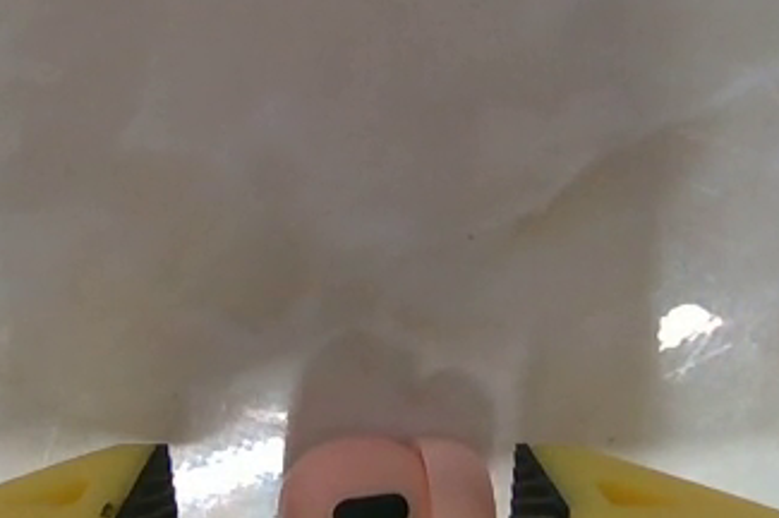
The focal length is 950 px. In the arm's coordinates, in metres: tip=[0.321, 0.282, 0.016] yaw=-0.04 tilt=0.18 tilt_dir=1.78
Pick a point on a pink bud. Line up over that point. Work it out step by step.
Pink bud: at (384, 509)
Where the gripper would land: (347, 491)
Offset right in the picture ≈ 0.003 m
Offset up in the picture ≈ 0.000 m
Picture right, in the arm's axes = (cos(yaw), sin(yaw)) = (cos(-0.04), sin(-0.04)) = (0.999, -0.040)
Picture up, in the arm's axes = (-sin(yaw), cos(yaw)) = (0.040, 0.999)
Move = offset right · picture right + offset up · picture up = 0.003 · (0.999, -0.040) + 0.000 · (0.040, 0.999) = (0.003, 0.000) m
New position = tip + move = (0.321, 0.282) + (0.003, 0.000) = (0.324, 0.282) m
Length of the move = √(0.003² + 0.000²) = 0.003 m
Lined up to begin with (within 0.02 m)? 0.003 < 0.02, so yes
